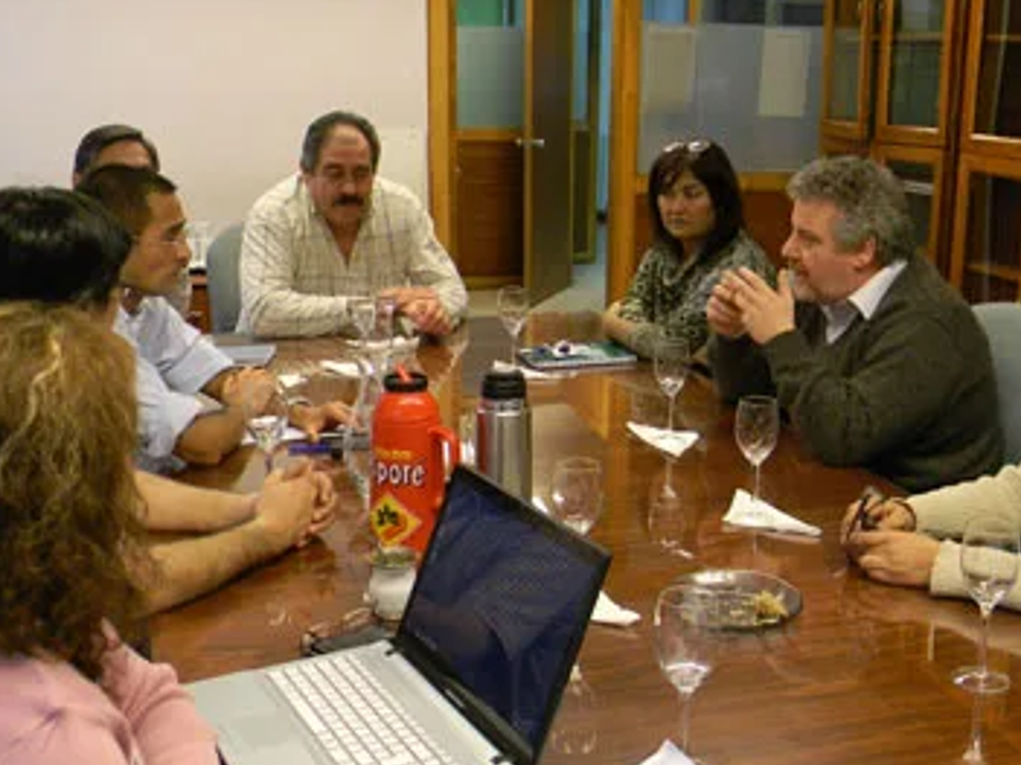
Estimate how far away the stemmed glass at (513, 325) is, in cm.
311.7
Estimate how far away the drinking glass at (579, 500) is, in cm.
181.2
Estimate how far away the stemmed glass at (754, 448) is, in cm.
212.1
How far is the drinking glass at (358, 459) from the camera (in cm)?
227.8
